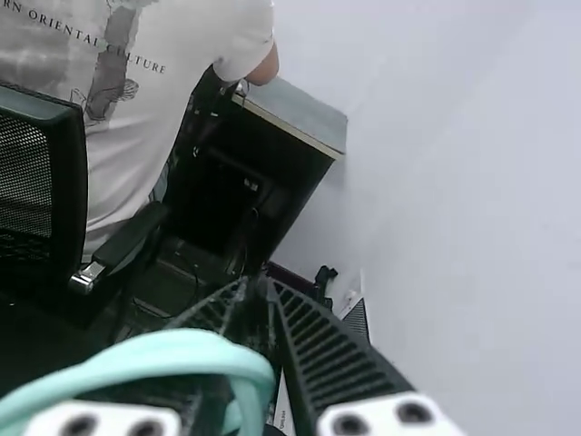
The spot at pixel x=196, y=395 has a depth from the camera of 0.08 meters.
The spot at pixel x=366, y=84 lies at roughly 1.40 meters from the camera.
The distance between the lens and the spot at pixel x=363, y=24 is 1.32 meters.
